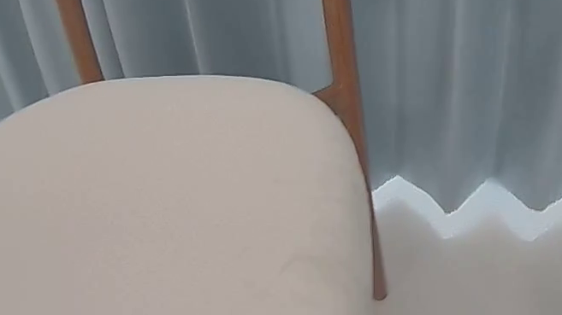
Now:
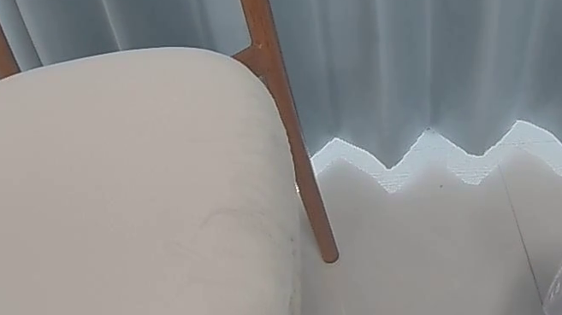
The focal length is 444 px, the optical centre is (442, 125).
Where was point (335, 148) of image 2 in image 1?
[395, 186]
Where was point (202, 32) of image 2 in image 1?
[280, 59]
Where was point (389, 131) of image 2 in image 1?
[452, 177]
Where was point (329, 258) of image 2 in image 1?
[378, 295]
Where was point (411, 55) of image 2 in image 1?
[483, 105]
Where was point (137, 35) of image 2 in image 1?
[218, 56]
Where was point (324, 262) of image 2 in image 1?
[372, 299]
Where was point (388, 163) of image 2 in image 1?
[447, 208]
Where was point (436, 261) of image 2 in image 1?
[484, 313]
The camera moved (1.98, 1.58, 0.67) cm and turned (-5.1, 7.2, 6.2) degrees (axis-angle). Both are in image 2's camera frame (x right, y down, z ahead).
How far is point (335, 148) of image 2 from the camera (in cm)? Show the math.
Same point in image 1: (395, 186)
Lens distortion: small
Without the rotation = (395, 186) rotated by (5.1, -7.2, -6.2) degrees = (343, 155)
Parallax in x = 343 − 335 = 8 px, too small to triangulate
Depth by eye ≈ 93.7 cm
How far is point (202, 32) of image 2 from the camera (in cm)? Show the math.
Same point in image 1: (280, 59)
Lens distortion: too large to triangulate
Depth by eye ≈ 70.2 cm
